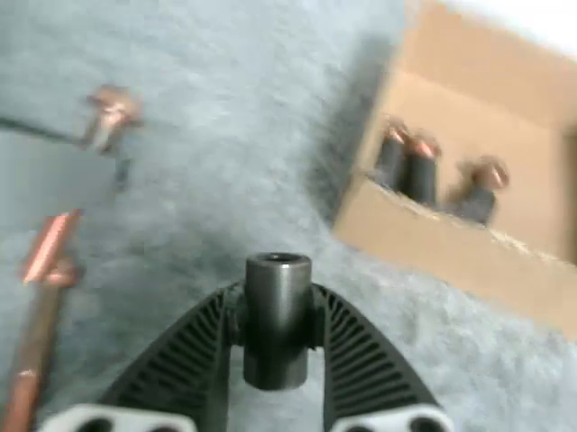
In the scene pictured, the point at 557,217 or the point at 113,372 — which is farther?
the point at 557,217

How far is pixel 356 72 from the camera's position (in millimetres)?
274

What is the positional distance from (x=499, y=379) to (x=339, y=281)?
0.264 feet

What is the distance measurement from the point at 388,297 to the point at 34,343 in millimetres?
142

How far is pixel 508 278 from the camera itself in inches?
6.93

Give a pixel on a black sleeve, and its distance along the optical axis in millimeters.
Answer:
(279, 316), 105 millimeters

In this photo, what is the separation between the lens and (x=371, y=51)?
28.9cm

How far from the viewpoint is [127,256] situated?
17.4cm

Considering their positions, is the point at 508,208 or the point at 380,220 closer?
the point at 380,220

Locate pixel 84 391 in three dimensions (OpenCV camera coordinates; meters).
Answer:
(-0.076, 0.062, 0.145)

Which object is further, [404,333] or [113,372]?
[404,333]

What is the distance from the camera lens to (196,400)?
77mm

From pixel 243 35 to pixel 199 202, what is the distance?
136 mm

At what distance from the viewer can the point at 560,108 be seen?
267mm

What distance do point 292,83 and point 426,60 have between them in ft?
0.300

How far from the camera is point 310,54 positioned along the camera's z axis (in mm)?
274

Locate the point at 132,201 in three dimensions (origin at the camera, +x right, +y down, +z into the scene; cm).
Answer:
(-7.7, -0.7, 18.9)

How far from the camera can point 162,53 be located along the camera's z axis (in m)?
0.245

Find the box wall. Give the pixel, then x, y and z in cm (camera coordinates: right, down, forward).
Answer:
(451, 247), at (6.4, 1.3, 17.2)
